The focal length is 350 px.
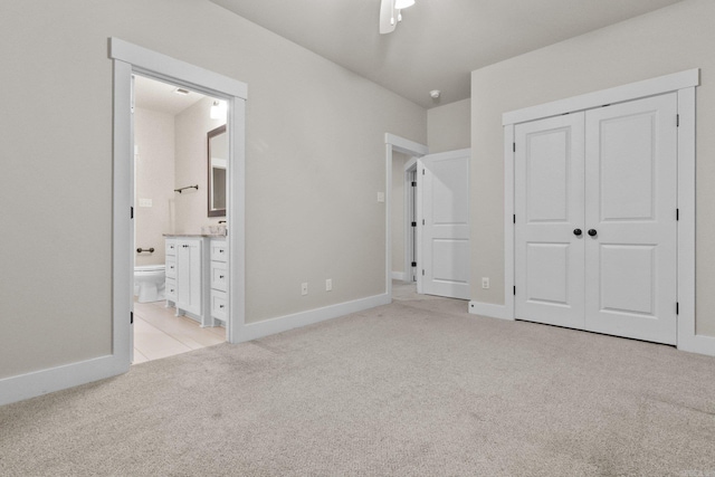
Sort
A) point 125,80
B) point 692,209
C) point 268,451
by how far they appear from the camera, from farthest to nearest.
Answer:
point 692,209
point 125,80
point 268,451

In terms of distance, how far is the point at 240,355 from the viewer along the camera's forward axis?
2.54m

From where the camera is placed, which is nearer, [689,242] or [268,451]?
[268,451]

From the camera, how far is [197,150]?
4.98 metres

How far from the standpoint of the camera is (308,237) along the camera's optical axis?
3.43 metres

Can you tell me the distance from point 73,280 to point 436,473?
215cm

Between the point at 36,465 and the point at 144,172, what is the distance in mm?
4692

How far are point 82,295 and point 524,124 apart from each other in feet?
12.6

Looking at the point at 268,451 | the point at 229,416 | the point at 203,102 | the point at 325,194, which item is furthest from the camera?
the point at 203,102

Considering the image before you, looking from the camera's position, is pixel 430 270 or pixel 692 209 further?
pixel 430 270

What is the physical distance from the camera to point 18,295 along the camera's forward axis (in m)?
1.88

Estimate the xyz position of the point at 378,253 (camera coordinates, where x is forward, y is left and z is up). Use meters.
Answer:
(4.23, -0.25, -0.17)

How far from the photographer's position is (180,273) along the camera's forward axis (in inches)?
149

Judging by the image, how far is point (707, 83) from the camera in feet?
8.53

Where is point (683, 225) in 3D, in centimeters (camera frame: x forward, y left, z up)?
(268, -246, 10)

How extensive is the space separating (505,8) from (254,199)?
2.49 metres

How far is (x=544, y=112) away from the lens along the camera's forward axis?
3342mm

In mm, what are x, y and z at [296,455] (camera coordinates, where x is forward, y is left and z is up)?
(1394, 239, -852)

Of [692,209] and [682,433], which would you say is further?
[692,209]

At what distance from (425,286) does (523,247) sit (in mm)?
1829

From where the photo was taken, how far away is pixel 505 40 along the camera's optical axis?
3213 millimetres

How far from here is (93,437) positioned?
4.99 feet

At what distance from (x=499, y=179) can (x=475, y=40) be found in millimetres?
1327
